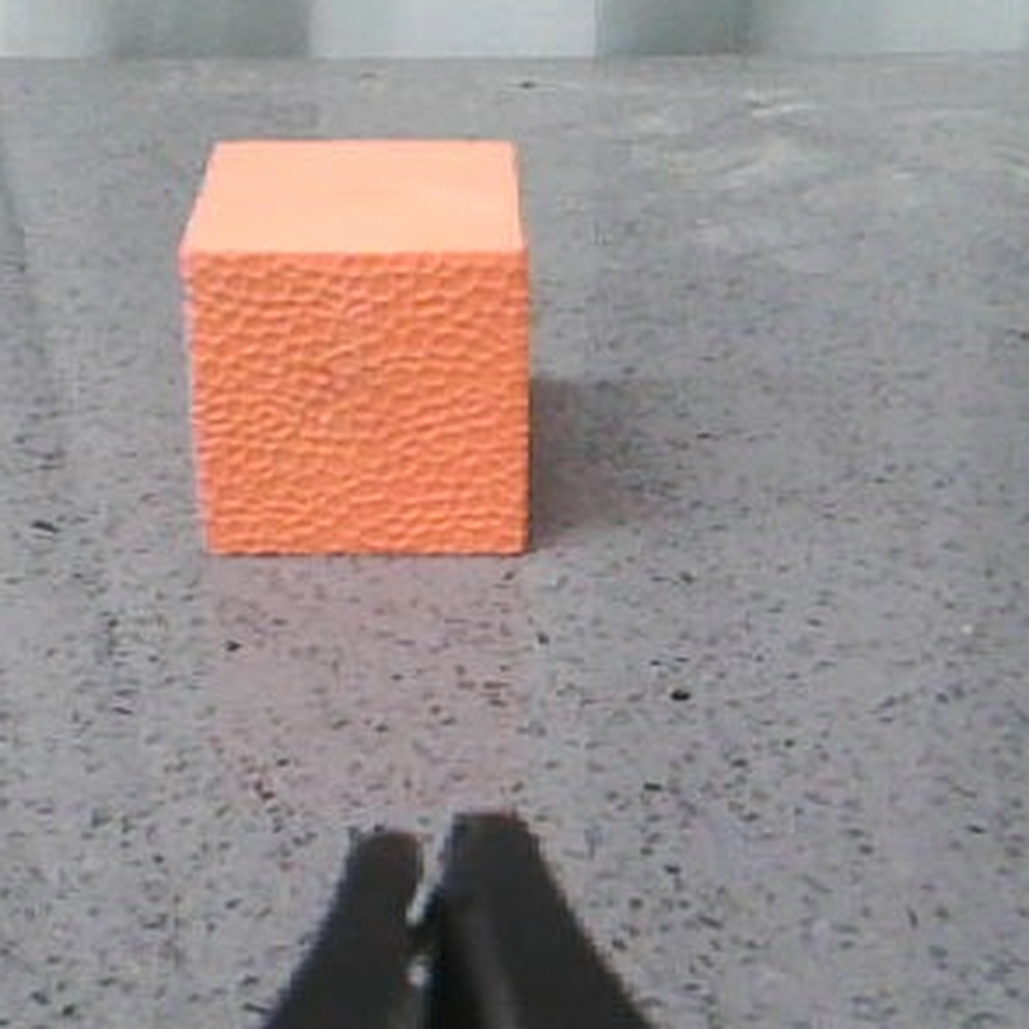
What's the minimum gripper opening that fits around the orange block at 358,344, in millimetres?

About 58 mm

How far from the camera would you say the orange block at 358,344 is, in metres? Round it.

About 0.30 m

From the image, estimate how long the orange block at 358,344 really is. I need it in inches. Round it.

About 3 in

